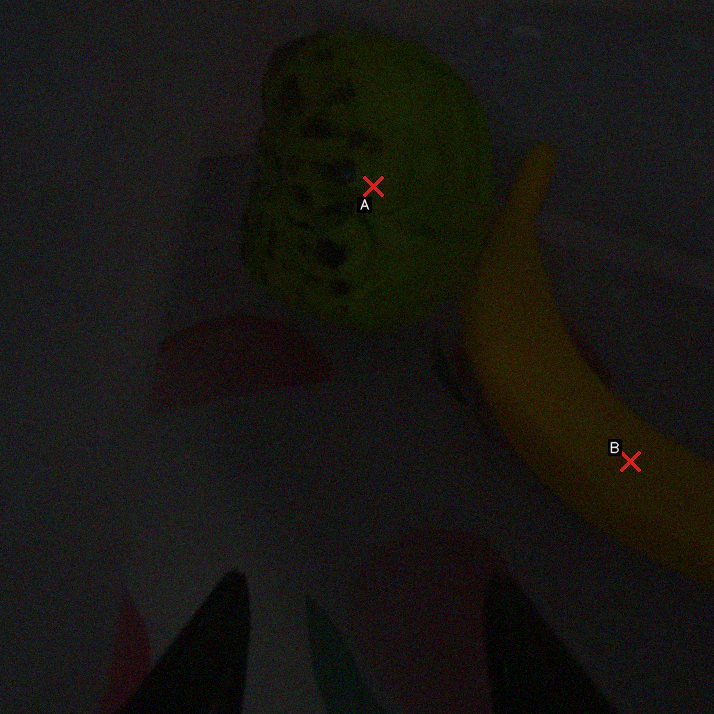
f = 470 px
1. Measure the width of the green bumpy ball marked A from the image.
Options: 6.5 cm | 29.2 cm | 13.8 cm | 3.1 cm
6.5 cm
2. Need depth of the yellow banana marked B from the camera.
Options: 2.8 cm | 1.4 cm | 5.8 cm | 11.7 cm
11.7 cm
